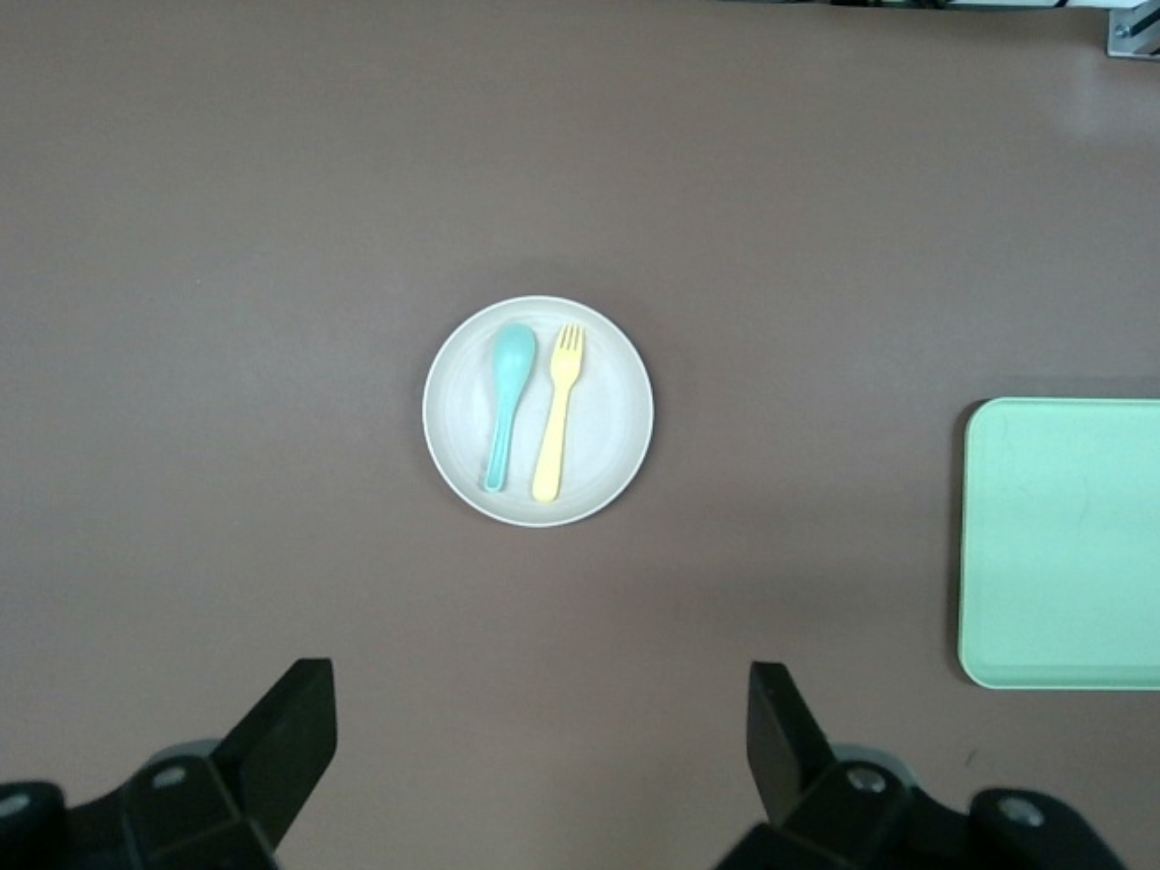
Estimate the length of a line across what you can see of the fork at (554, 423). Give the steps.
Actual size ≈ 15.9 cm
Edge pixels: (541, 501), (572, 323)
Apparent size = √((572 - 541)² + (501 - 323)²) = 181 px
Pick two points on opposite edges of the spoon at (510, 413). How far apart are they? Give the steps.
Actual size ≈ 13.3 cm
Edge pixels: (506, 475), (516, 323)
Apparent size = √((516 - 506)² + (475 - 323)²) = 152 px
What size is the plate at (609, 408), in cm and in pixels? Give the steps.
Actual size ≈ 20.1 cm
Edge pixels: (538, 296), (538, 526)
Apparent size = 526 - 296 = 230 px
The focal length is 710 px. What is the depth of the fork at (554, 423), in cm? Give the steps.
Depth = focal length × actual size / apparent size = 710 × 15.9 / 181 = 62.4 cm
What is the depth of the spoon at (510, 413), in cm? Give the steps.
Depth = focal length × actual size / apparent size = 710 × 13.3 / 152 = 62.1 cm
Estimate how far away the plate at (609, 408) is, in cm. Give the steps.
Depth = focal length × actual size / apparent size = 710 × 20.1 / 230 = 62.0 cm
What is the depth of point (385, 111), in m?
0.610
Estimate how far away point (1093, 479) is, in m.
0.631
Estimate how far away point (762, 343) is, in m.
0.626
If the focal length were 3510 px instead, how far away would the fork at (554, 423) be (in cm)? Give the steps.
Depth = focal length × actual size / apparent size = 3510 × 15.9 / 181 = 308.3 cm
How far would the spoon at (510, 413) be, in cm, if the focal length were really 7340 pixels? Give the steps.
Depth = focal length × actual size / apparent size = 7340 × 13.3 / 152 = 642.2 cm
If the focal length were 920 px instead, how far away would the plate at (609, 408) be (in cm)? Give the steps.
Depth = focal length × actual size / apparent size = 920 × 20.1 / 230 = 80.4 cm
